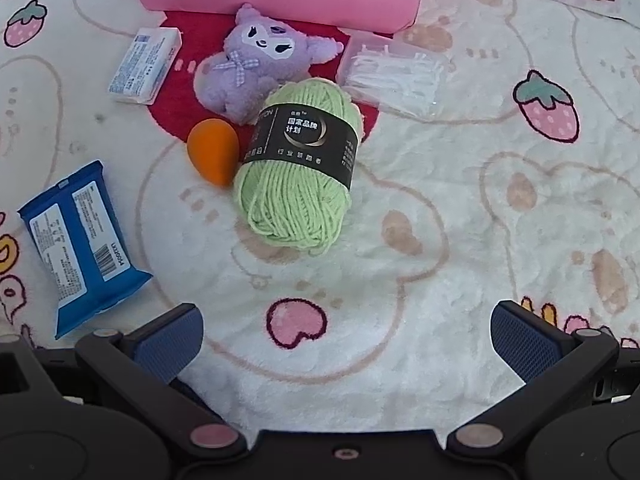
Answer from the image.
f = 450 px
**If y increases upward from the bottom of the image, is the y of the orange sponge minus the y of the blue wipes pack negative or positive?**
Positive.

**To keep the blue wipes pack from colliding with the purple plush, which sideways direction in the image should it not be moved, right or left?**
Right.

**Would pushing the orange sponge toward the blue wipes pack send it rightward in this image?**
No.

